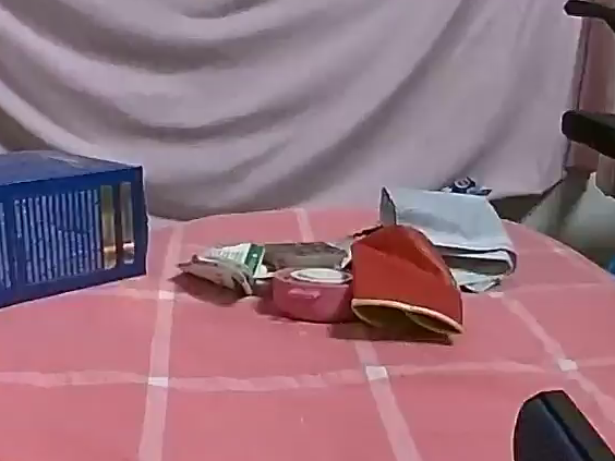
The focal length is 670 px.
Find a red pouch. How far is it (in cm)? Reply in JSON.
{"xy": [406, 283], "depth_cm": 34.5}
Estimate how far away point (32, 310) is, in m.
0.37
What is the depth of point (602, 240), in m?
1.38
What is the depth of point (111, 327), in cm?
35.1
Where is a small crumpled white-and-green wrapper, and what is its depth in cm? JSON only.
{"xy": [224, 264], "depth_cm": 40.6}
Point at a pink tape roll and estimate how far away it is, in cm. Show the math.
Location: (311, 291)
Edge pixels: (269, 296), (351, 296)
Size in pixels = 351 - 269 = 82 px
Actual size: about 4.6 cm
Depth = focal length * actual size / size in pixels = 670 * 4.6 / 82 = 37.6 cm
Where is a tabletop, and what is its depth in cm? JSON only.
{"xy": [278, 452], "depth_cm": 25.0}
